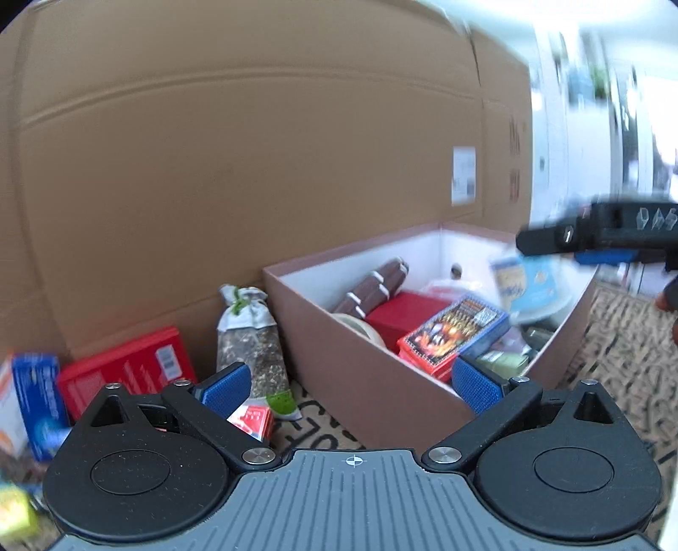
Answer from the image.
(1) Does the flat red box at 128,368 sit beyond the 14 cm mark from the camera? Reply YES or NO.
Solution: YES
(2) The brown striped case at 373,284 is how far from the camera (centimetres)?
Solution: 35.7 cm, roughly.
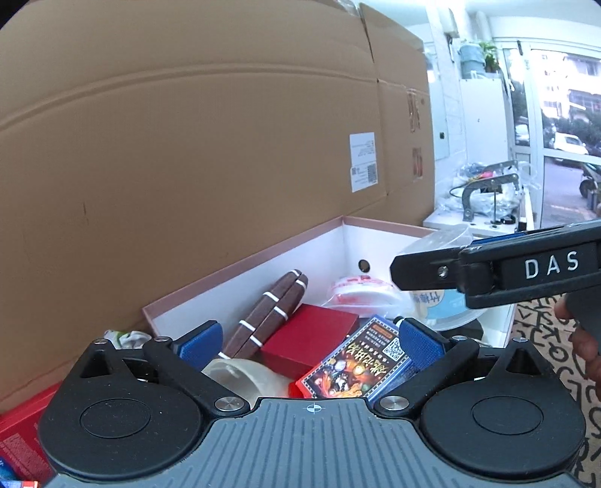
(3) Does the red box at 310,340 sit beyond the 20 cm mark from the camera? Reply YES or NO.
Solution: YES
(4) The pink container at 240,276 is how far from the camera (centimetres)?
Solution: 29.6 cm, roughly.
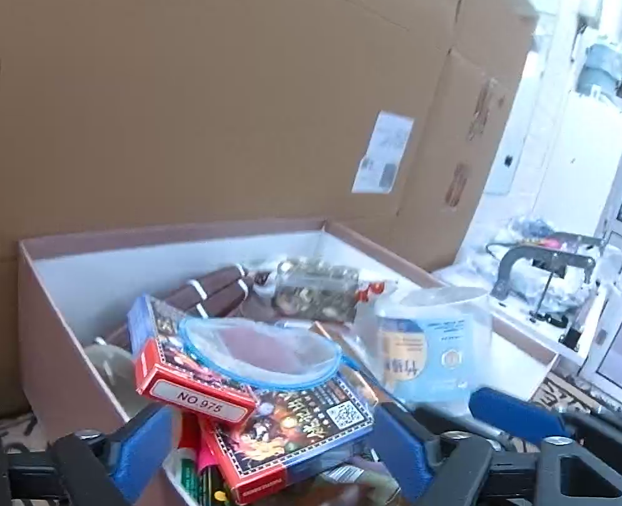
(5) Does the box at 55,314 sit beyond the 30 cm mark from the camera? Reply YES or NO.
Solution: NO
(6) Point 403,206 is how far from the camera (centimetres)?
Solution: 58.4 cm, roughly.
